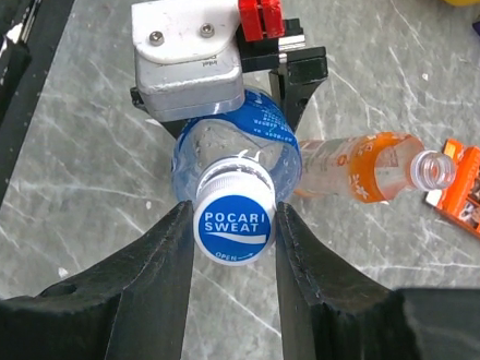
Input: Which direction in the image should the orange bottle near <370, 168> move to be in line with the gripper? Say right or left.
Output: left
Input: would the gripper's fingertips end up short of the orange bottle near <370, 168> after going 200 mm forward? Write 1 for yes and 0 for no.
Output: 0
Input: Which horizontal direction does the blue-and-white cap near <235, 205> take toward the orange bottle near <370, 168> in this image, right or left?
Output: right
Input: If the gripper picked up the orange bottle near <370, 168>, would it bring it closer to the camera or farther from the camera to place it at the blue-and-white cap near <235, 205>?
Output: closer
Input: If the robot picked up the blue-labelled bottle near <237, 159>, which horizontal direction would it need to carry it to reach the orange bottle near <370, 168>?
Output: right
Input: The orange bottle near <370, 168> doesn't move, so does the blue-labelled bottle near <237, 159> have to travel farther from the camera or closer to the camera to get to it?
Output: farther
